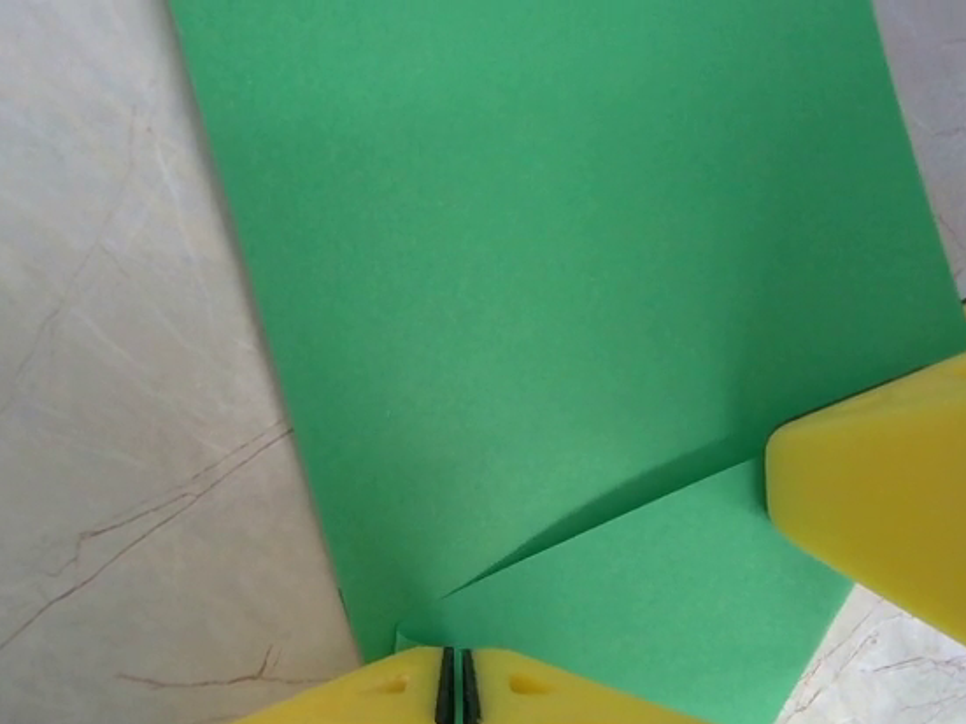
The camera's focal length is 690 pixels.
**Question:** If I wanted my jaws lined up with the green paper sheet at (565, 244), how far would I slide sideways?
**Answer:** It's 1.5cm right.

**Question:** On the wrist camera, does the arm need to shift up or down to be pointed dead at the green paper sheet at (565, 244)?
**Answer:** Go up.

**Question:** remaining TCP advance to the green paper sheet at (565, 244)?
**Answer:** Approximately 3.0cm.

